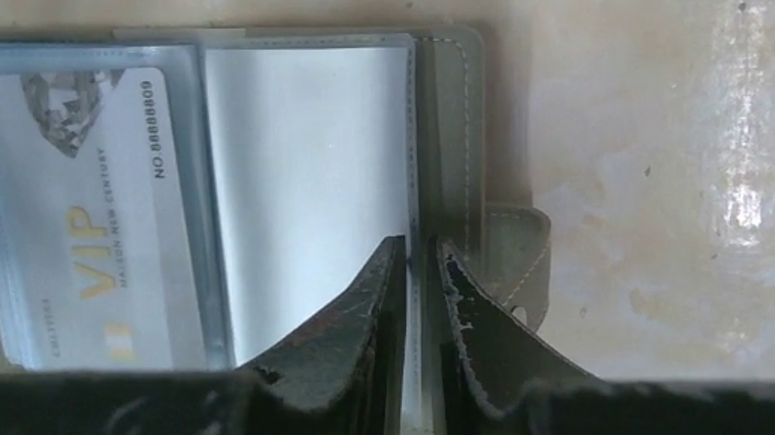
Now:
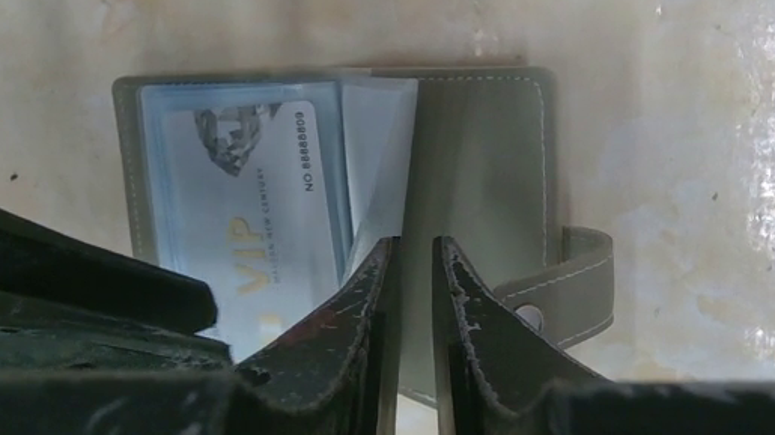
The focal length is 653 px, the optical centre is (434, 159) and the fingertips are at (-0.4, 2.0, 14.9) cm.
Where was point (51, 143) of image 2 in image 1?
out of view
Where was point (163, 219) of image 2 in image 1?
out of view
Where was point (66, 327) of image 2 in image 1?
out of view
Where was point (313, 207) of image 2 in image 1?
[165, 197]
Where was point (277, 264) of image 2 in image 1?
[124, 264]
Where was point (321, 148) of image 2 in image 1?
[173, 126]
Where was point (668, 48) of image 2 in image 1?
out of view
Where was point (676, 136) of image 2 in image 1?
[599, 98]
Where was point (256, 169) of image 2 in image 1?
[96, 149]
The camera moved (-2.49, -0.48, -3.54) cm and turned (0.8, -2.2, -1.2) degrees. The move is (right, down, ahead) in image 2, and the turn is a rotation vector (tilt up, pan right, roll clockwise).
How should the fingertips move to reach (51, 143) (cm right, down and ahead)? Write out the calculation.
In image 1: out of view, so can't triangulate
Depth by eye ≈ 23.9 cm
Right of the camera = (x - centre x) × depth / focal length = (51 - 434) × 23.9 / 653 = -14.0 cm
Down from the camera = (y - centre y) × depth / focal length = (143 - 159) × 23.9 / 653 = -0.6 cm
Offset = (right, down, depth) - fingertips = (-14.0, -0.6, 23.9) - (-0.4, 2.0, 14.9) = (-13.6, -2.6, 9.0) cm
Between the fingers? no
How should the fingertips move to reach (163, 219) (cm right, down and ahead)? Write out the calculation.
In image 1: out of view, so can't triangulate
Depth by eye ≈ 22.3 cm
Right of the camera = (x - centre x) × depth / focal length = (163 - 434) × 22.3 / 653 = -9.3 cm
Down from the camera = (y - centre y) × depth / focal length = (219 - 159) × 22.3 / 653 = 2.0 cm
Offset = (right, down, depth) - fingertips = (-9.3, 2.0, 22.3) - (-0.4, 2.0, 14.9) = (-8.9, 0.0, 7.4) cm
Between the fingers? no
